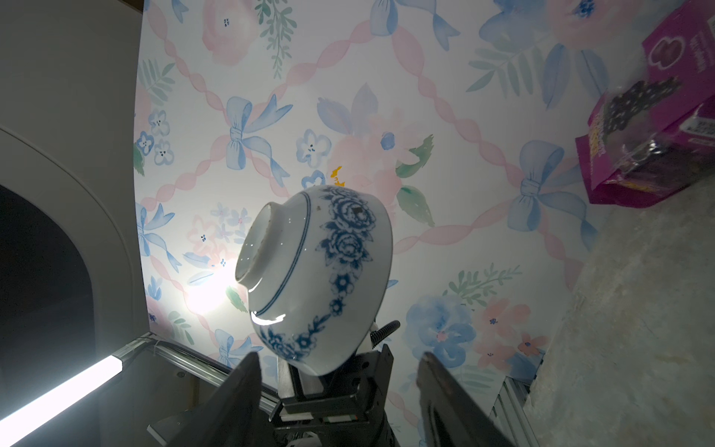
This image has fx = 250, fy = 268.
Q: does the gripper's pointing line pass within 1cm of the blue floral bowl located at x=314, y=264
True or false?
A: false
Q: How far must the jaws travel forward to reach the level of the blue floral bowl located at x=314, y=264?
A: 1.3in from the fingertips.
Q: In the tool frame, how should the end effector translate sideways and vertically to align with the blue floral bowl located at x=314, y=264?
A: You'd move 0.5in left and 0.8in up.
